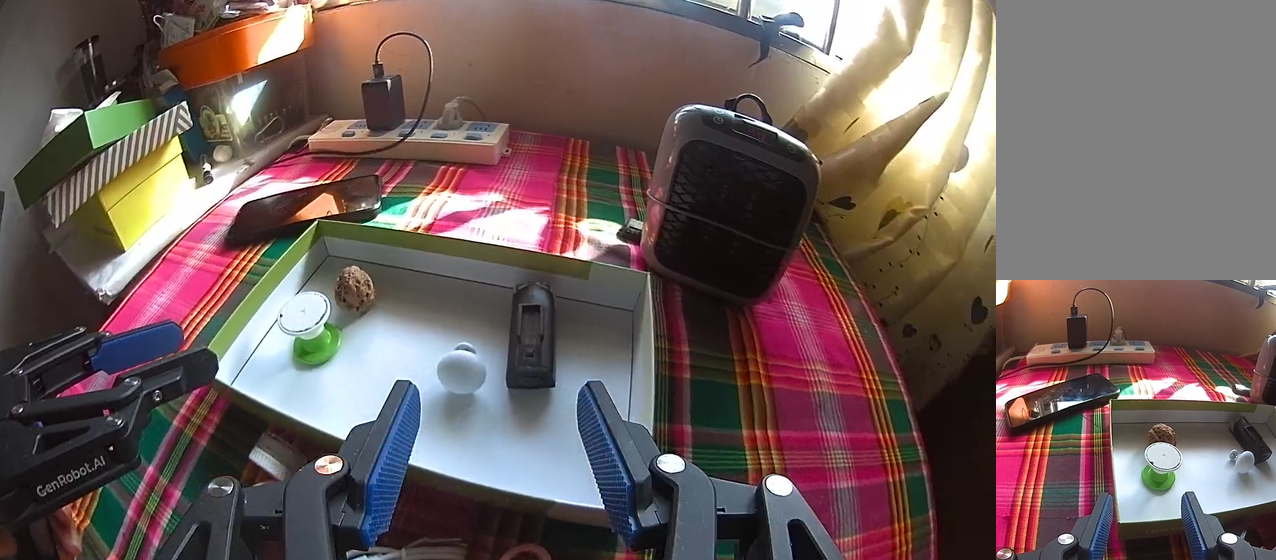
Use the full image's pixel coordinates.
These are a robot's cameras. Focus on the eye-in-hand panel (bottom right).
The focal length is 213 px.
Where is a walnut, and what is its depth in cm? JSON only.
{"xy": [1162, 433], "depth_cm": 21.4}
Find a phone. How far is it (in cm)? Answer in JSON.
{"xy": [1061, 403], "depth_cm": 26.2}
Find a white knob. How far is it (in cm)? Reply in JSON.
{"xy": [1244, 461], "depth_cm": 21.2}
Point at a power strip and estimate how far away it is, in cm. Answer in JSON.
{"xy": [1091, 352], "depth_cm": 36.4}
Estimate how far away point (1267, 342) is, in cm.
27.3
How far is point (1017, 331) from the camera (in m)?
0.432
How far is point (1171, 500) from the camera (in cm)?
19.0
